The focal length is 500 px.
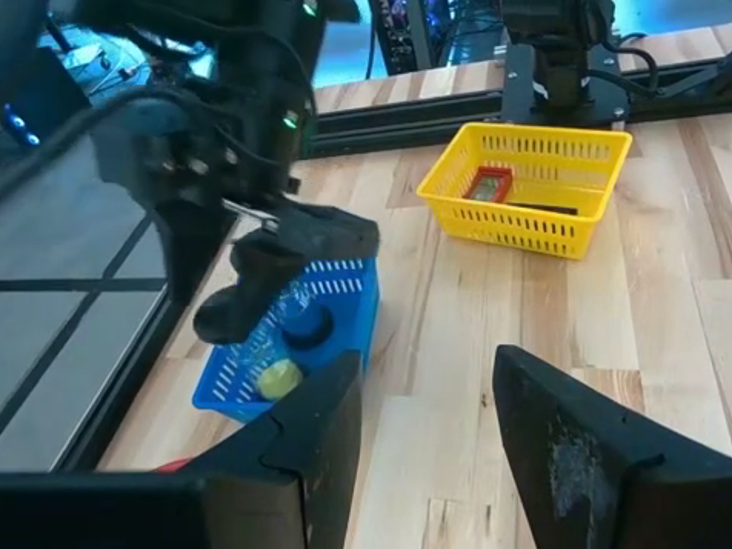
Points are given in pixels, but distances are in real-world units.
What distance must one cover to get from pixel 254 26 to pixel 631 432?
0.253 metres

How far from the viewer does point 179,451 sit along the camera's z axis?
1.271 feet

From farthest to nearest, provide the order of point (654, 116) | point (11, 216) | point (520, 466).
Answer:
1. point (11, 216)
2. point (654, 116)
3. point (520, 466)

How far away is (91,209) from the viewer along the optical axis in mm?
2612

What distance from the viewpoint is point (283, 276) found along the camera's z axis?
29.0 cm

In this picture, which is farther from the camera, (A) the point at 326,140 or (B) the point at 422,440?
(A) the point at 326,140

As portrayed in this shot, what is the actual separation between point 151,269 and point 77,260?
0.491 m

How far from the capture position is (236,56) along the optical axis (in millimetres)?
255

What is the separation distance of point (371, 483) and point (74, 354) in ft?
6.181

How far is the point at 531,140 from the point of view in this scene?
0.449m

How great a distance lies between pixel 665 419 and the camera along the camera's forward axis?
297mm

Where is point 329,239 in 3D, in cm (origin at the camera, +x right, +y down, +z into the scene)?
(-1.7, -1.7, 24.4)

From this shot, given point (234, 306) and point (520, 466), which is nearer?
point (520, 466)

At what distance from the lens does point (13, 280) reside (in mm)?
2349

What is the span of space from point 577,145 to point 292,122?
0.896 ft

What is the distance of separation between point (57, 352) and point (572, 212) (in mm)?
2009

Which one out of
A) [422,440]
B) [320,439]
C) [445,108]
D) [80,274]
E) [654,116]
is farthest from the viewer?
[80,274]

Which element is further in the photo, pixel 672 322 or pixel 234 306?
pixel 672 322

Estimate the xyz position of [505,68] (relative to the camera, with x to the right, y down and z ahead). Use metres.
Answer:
(0.180, -0.266, 0.635)

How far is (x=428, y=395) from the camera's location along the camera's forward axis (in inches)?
14.08

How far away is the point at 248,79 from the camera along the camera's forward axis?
259 millimetres

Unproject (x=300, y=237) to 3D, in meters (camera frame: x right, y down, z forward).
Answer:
(-0.032, -0.018, 0.247)

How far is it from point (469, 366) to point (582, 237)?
13.3 centimetres
